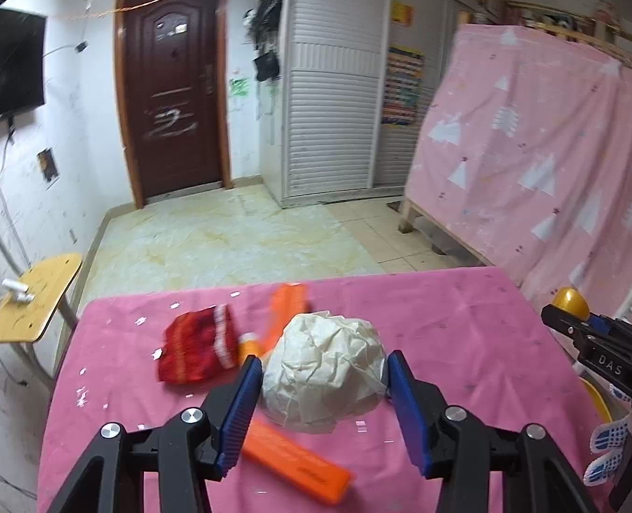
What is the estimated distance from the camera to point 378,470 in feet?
0.512

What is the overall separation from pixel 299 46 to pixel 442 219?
1.373 meters

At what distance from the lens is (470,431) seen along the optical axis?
5.8 cm

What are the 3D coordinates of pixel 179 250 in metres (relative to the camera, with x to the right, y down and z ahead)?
(-0.840, -0.053, 1.631)

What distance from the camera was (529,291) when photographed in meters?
1.032

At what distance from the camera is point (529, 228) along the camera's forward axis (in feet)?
3.390

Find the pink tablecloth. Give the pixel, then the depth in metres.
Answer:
(461, 345), 0.253 metres

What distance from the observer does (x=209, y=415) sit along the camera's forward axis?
0.071 meters

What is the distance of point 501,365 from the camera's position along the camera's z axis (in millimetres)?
231

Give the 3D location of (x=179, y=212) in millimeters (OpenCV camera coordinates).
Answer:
(-1052, -363, 2033)

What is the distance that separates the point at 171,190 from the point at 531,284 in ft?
8.607

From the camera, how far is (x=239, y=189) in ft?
7.830

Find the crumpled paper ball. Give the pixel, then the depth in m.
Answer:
(323, 373), 0.090 m

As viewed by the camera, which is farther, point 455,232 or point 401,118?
point 401,118

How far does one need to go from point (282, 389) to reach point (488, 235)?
1458 mm

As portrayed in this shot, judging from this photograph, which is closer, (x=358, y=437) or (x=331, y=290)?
(x=358, y=437)

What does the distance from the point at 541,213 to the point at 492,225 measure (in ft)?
0.909

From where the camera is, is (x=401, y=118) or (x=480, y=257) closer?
(x=480, y=257)

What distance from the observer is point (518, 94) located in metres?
0.967
